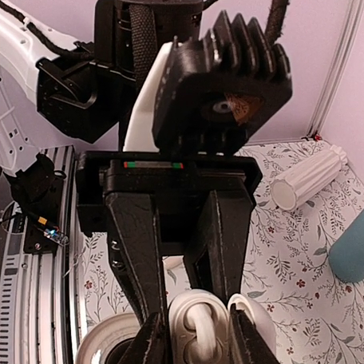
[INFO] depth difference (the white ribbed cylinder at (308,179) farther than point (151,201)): 408 millimeters
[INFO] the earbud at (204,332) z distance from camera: 91 millimeters
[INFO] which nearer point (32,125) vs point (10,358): point (10,358)
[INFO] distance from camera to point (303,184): 517 millimeters
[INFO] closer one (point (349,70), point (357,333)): point (357,333)
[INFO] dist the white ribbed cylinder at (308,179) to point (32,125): 672 millimeters
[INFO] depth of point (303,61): 631 millimeters
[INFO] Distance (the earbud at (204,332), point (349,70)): 782 millimeters
